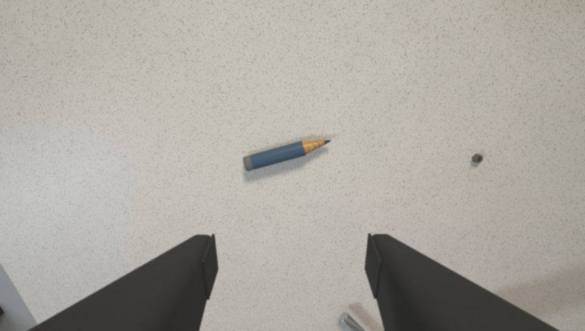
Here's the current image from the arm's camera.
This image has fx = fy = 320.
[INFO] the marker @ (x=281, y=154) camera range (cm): 34.1
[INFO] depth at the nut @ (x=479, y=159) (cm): 36.4
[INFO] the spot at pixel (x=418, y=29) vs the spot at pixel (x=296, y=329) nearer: spot at pixel (x=418, y=29)
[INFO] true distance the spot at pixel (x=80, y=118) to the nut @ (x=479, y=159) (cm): 44.3
